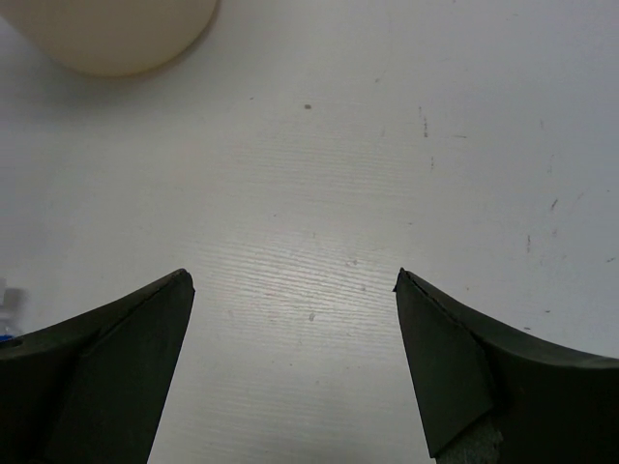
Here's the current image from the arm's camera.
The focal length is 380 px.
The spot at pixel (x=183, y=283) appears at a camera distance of 139 mm.
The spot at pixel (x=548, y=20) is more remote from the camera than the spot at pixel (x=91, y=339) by 296 mm.
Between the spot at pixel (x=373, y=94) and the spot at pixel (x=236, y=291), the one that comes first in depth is the spot at pixel (x=236, y=291).
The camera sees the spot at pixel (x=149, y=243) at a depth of 325 mm.
